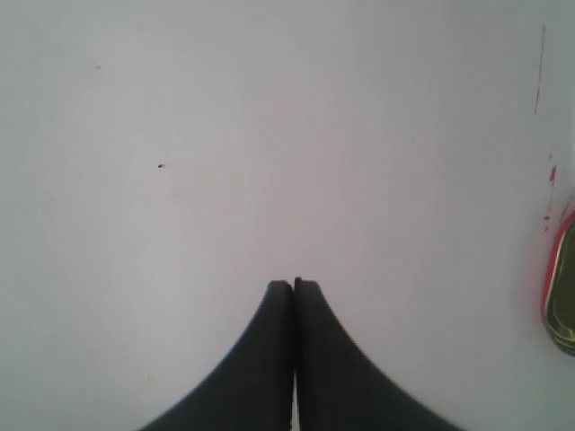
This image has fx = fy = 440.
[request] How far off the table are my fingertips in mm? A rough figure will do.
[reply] I'd estimate 99 mm.
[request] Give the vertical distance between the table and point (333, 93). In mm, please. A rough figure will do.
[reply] Its height is 0 mm.
